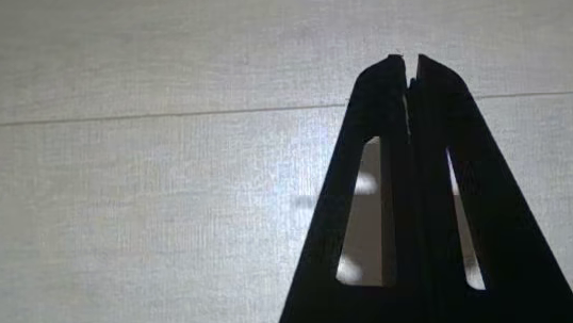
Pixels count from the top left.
Point <45, 182> lies at roughly 64.3 centimeters from the camera.
The range from the camera to point <134, 95> is 63.8 centimeters.
The distance of point <134, 95> from point <61, 235> is about 13.9 centimeters.
From the viewpoint of this photo, point <572, 127> is 59.3 centimeters away.
In this image, the depth of point <59, 252> is roughly 63.8 centimeters.
